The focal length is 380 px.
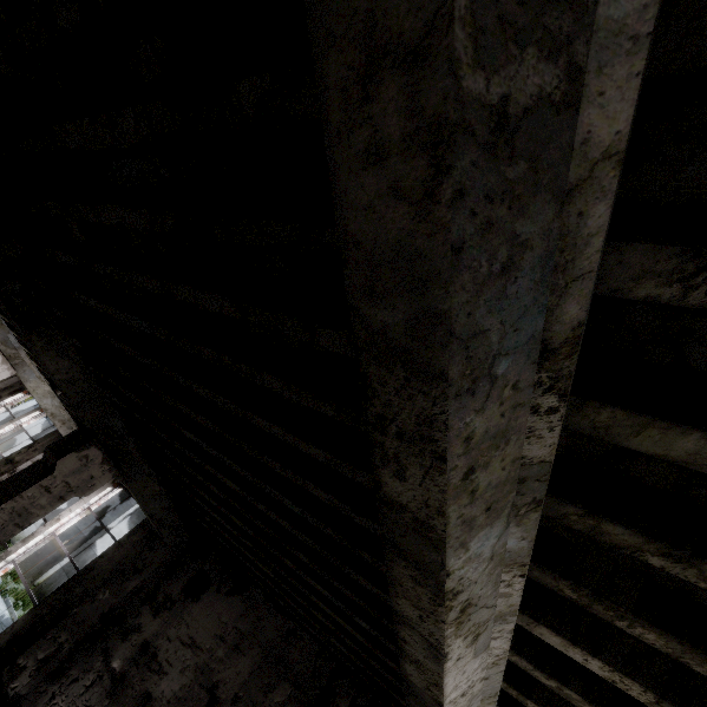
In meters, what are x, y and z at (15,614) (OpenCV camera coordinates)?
(-11.81, 9.16, 13.51)

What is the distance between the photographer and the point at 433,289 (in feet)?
2.44

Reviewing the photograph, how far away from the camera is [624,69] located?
0.67 meters

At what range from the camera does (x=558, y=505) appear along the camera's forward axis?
1.55m

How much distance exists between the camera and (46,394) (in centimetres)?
1046

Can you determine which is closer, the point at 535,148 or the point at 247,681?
the point at 535,148

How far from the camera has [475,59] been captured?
0.55 m

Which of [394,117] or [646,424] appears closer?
[394,117]

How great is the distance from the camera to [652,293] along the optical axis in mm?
990

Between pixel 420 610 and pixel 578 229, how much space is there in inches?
60.7

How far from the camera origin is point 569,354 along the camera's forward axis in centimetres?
99

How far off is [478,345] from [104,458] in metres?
6.96

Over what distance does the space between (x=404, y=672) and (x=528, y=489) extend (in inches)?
62.8

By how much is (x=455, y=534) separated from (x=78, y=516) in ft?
36.3

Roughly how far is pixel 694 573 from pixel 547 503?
498 millimetres

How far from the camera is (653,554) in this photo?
4.53 ft

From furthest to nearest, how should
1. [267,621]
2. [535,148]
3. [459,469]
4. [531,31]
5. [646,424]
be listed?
[267,621] > [646,424] > [459,469] > [535,148] > [531,31]

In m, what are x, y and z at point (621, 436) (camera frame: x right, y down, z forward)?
(0.90, 0.28, 1.23)

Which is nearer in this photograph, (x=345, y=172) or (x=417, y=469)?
(x=345, y=172)

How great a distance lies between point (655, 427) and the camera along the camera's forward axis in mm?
1153

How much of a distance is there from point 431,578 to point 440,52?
4.91ft

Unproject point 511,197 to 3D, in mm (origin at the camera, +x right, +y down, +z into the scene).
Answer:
(298, -291, 702)

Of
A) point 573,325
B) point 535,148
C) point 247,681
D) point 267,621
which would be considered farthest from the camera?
point 267,621
